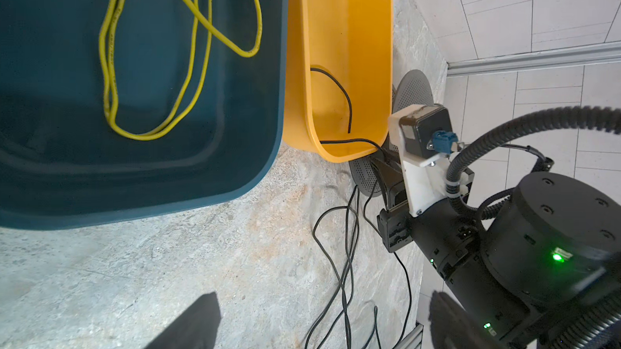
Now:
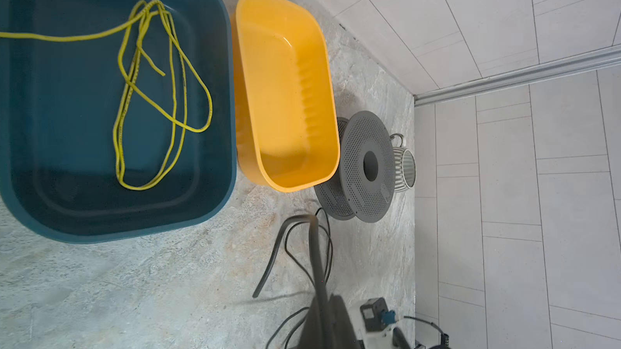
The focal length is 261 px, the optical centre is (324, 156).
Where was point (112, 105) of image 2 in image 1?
out of view
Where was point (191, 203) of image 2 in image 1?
[214, 166]
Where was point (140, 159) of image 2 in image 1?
[142, 93]
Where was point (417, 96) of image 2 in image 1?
[450, 65]
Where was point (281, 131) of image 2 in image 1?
[321, 82]
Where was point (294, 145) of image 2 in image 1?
[333, 102]
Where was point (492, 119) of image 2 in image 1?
[532, 101]
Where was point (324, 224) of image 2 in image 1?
[352, 202]
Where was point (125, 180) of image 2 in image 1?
[119, 123]
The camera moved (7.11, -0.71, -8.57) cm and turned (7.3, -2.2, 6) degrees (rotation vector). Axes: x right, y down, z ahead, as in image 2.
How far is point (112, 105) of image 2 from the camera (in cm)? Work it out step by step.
In image 1: out of view, so can't triangulate
Estimated depth ≈ 25.6 cm
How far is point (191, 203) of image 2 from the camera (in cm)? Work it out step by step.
In image 1: (214, 166)
Lens distortion: small
Corrected for the turn = (214, 166) rotated by (-7.3, 2.2, -6) degrees = (227, 210)
Shift in x = 227 − 191 = 36 px
Pixels from centre = 227 − 324 = -97 px
Depth = (focal length × move right − pixels from centre × move ahead) / shift = (261 × 7.11 − (-97) × (-8.57)) / 36 = (1855.71 − 831.29) / 36 = 1024.42 / 36 = 28.5 cm
